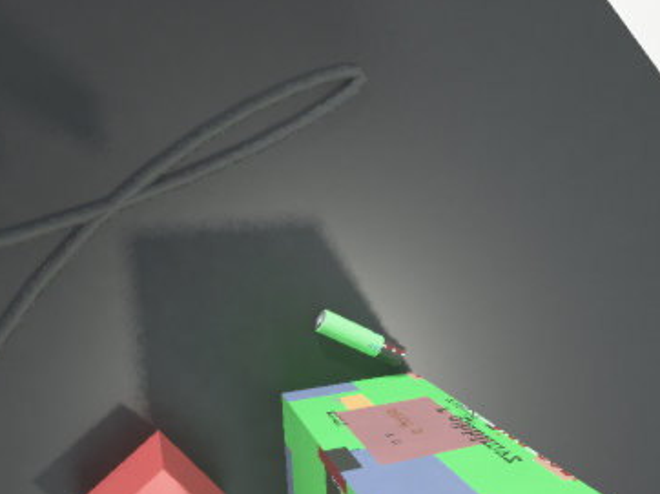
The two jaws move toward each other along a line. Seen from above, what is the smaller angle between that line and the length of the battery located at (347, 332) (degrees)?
29
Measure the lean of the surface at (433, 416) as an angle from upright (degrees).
0
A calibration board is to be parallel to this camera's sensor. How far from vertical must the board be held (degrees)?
73
